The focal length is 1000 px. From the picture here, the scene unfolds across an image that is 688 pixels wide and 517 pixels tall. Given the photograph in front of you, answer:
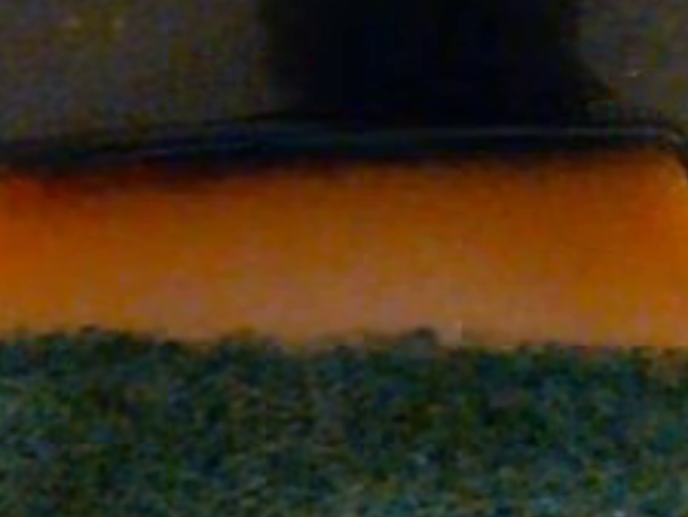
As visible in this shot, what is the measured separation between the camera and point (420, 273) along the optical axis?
6.8cm

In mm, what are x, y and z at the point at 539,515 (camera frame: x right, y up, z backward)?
(13, -18, -67)

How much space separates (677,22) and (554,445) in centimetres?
3.6

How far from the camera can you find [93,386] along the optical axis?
65mm

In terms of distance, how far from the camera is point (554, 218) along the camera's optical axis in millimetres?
72

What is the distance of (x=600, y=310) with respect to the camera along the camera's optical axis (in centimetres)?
6.5

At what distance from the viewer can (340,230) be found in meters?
0.072

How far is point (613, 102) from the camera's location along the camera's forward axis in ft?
0.264

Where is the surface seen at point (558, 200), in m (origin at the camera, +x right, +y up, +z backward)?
(0.016, 0.004, -0.073)

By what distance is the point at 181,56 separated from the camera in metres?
0.080

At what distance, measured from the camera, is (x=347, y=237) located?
0.071 metres

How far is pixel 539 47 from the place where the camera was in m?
0.079

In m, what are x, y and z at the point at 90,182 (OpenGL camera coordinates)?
(-0.020, 0.006, -0.079)

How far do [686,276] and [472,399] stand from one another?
17 mm

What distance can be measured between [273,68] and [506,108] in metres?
0.019

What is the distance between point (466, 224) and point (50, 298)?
0.097 ft
